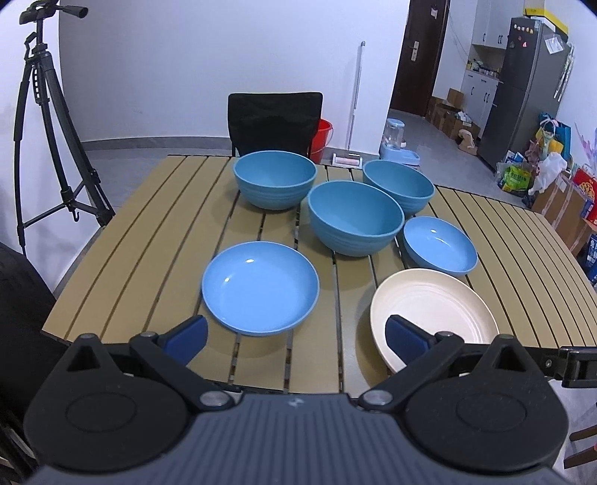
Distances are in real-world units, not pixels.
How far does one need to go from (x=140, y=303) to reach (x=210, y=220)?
19.4 centimetres

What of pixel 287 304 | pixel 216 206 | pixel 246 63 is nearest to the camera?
pixel 287 304

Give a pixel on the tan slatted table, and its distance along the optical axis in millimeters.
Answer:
(149, 243), 409 millimeters

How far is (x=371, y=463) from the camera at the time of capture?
0.039 m

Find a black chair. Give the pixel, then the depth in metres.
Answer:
(274, 123), 0.935 metres

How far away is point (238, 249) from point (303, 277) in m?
0.096

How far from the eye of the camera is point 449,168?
83.65 inches

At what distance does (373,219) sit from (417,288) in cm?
14.4

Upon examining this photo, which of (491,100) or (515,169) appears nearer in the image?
(515,169)

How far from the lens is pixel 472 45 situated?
260.9cm

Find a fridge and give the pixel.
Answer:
(530, 93)

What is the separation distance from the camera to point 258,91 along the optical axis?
1.557 m

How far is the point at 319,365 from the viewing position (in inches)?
11.50

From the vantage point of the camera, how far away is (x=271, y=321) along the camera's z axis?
323 millimetres

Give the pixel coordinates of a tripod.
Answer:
(41, 123)

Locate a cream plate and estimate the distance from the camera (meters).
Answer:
(433,310), 0.352 meters

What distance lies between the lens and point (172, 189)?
20.78 inches

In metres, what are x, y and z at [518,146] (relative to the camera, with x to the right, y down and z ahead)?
(2.129, -1.011, 1.964)

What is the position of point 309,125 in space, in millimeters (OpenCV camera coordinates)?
(38, -476, 991)

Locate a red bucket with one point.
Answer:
(323, 140)

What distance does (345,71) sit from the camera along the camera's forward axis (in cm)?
142.2

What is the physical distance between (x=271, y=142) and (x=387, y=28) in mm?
1117

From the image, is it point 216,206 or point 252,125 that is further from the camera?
point 252,125
